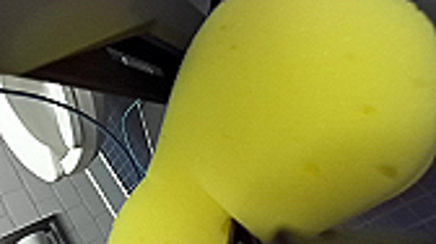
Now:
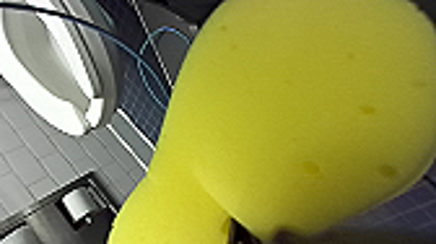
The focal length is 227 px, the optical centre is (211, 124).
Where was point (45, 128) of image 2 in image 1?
[16, 162]
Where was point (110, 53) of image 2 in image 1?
[97, 109]
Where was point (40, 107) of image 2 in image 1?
[16, 146]
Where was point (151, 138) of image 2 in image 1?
[125, 184]
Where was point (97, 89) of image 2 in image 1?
[78, 140]
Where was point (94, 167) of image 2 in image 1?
[60, 209]
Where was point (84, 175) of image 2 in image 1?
[47, 216]
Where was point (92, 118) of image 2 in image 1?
[67, 164]
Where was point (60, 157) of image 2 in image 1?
[25, 195]
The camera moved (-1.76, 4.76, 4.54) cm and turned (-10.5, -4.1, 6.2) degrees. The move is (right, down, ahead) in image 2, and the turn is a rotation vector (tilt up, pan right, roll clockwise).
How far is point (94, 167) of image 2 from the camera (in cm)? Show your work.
In image 1: (60, 209)
Lens distortion: small
With the camera's turn undone = (60, 209) rotated by (10.5, 4.1, -6.2) degrees = (96, 175)
Disparity in y = 175 − 167 = 8 px, too small to triangulate
Estimated depth ≈ 95.4 cm
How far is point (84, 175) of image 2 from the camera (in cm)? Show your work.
In image 1: (47, 216)
Lens distortion: small
With the camera's turn undone = (47, 216) rotated by (10.5, 4.1, -6.2) degrees = (87, 182)
Disparity in y = 182 − 175 = 7 px, too small to triangulate
Estimated depth ≈ 91.5 cm
